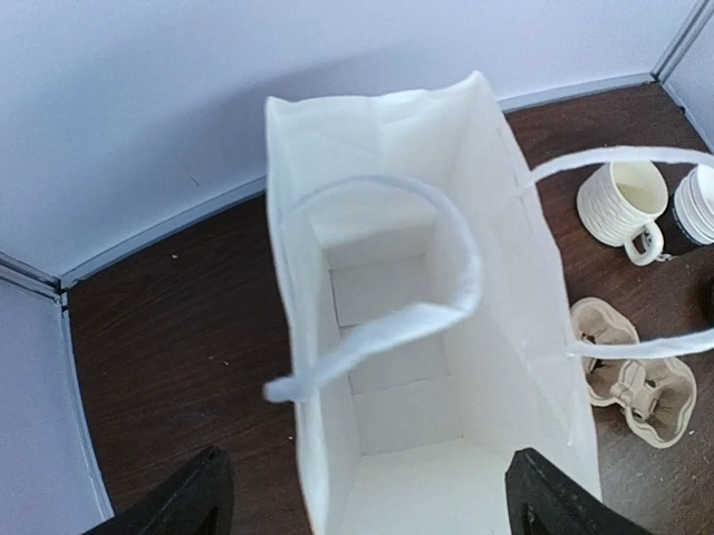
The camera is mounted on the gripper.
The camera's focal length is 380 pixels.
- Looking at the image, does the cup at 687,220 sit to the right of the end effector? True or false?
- true
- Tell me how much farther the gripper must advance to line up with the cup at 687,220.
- Approximately 25.8 cm.
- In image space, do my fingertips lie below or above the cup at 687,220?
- Below.
